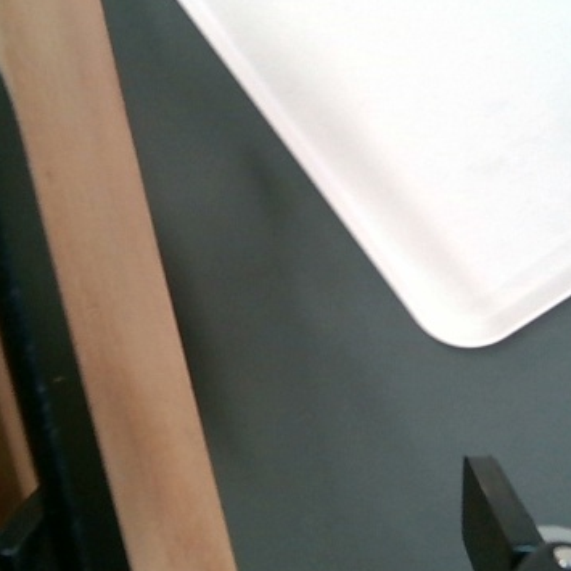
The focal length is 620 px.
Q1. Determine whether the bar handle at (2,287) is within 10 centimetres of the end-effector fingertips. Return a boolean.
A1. True

